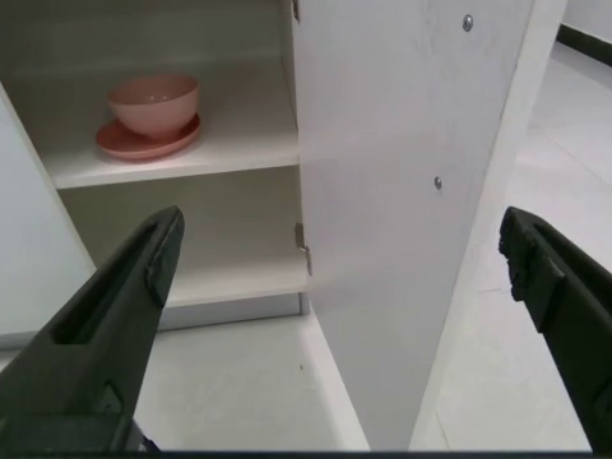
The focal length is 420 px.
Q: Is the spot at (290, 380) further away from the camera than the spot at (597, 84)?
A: no
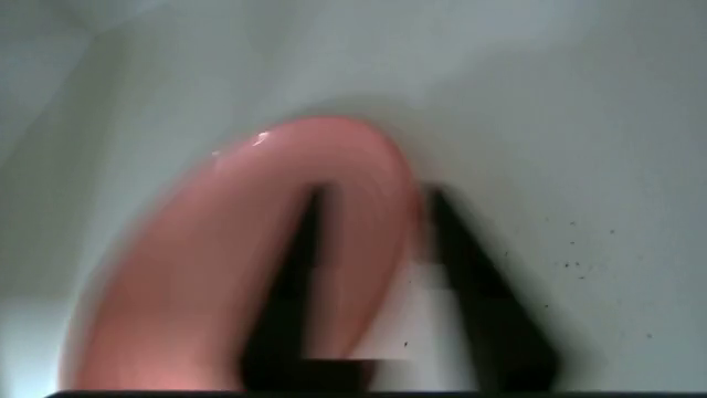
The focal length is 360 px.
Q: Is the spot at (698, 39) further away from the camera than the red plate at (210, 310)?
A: no
